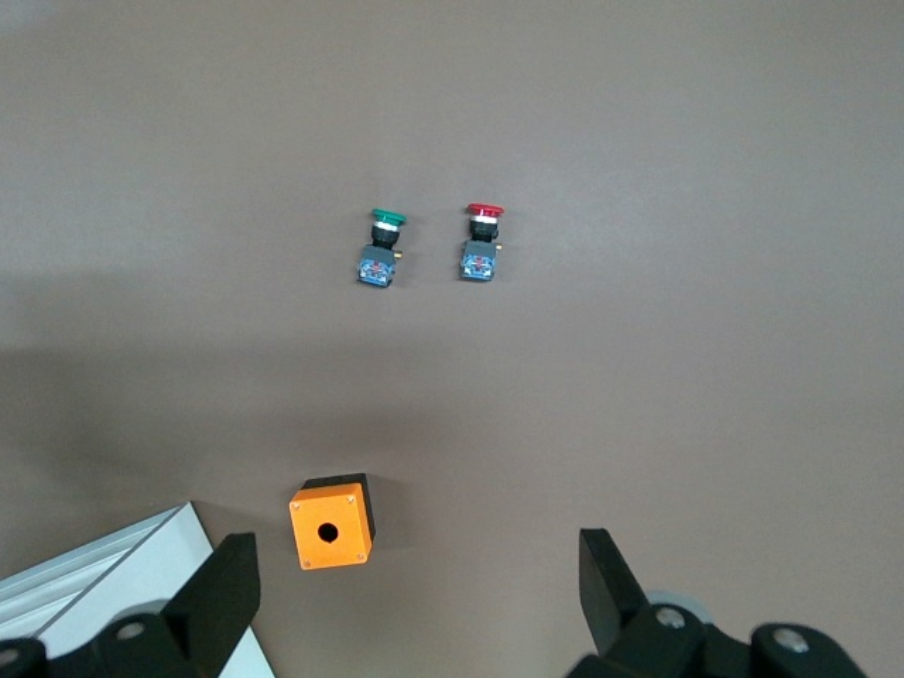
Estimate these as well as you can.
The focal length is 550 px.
Q1. If the end effector travels 27 cm straight along where it's pointed, does it stop short of the red cap?
A1. yes

Q2. How far must the end effector travel sideways and vertically to aim directly at the red cap, in cm? No need to be exact.
A2. right by 5 cm, up by 15 cm

Q3. In the direction the gripper is pointing, how far off is the orange box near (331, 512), in cm? No need to be exact.
A3. approx. 40 cm

